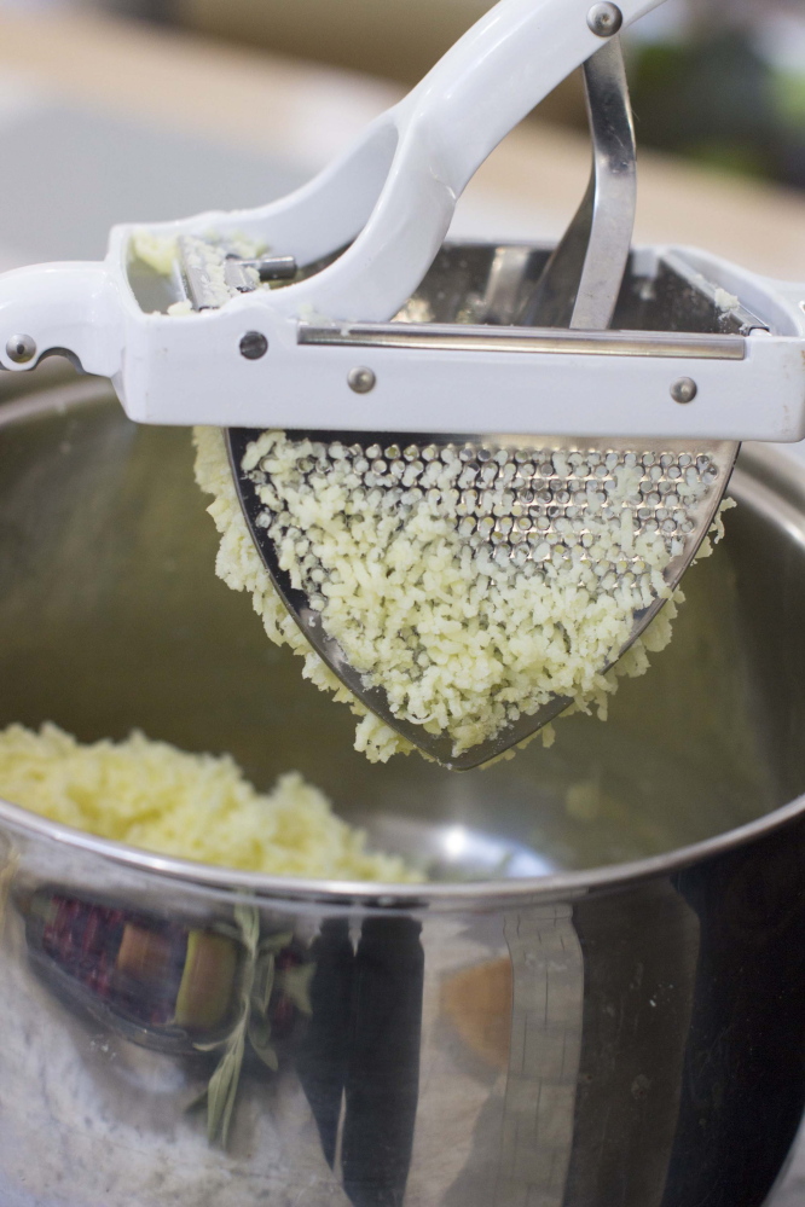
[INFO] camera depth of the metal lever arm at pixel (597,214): 307 mm
